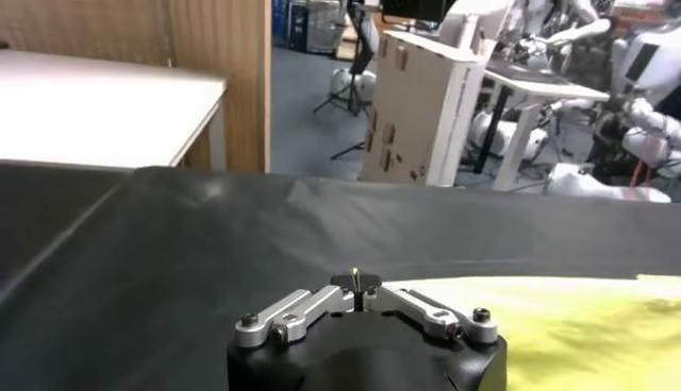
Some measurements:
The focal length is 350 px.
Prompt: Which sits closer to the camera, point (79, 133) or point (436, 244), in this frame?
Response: Point (436, 244).

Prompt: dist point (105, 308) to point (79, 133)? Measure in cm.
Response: 38.9 cm.

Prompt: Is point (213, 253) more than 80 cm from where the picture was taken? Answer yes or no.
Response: No.

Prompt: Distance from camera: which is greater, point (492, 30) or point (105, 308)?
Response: Point (492, 30).

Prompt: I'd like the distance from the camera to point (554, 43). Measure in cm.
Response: 229.6 cm.

